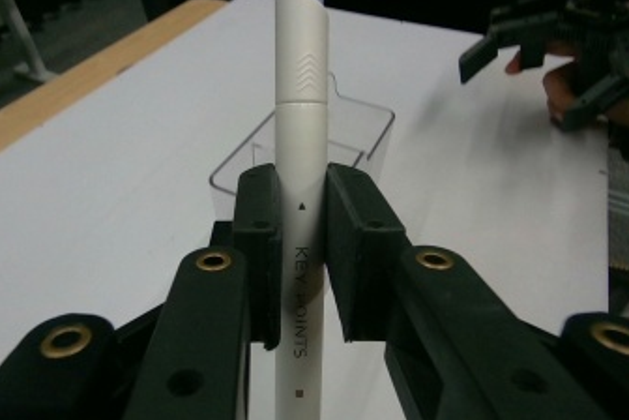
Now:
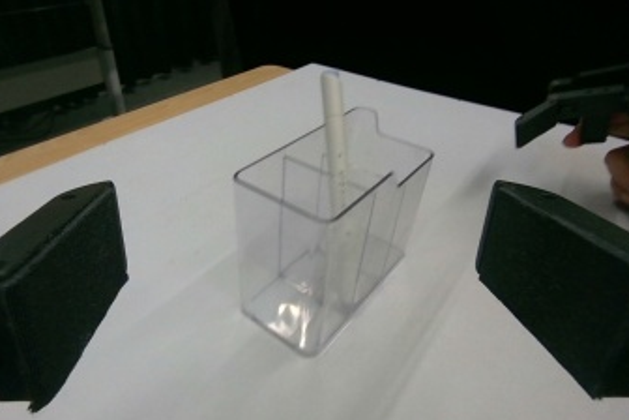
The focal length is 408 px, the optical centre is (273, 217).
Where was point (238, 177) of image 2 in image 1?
[214, 181]
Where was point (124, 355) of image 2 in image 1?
hidden
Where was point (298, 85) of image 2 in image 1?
[235, 22]
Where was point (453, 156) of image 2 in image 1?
[404, 89]
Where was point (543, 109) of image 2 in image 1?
[485, 44]
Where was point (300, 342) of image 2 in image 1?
hidden
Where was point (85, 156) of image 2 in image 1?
[24, 143]
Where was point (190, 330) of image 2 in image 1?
hidden
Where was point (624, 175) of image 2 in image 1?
[558, 96]
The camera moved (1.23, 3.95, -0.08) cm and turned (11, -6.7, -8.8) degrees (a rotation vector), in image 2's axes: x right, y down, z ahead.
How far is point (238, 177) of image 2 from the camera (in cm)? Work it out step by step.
Match in image 1: (214, 181)
Lens distortion: small
With the camera's turn undone = (214, 181) rotated by (-11, 6.7, 8.8) degrees = (262, 254)
Shift in y = 254 − 177 = 77 px
Pixels from centre = 254 − 217 = 37 px
Depth = (focal length × move down − pixels from centre × move ahead) ÷ shift = (408 × 3.95 − 37 × (-0.08)) ÷ 77 = (1611.6 − (-2.96)) ÷ 77 = 1614.56 ÷ 77 = 21.0 cm
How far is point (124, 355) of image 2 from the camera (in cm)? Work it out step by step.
Match in image 1: hidden, so can't triangulate
Depth ≈ 24.4 cm
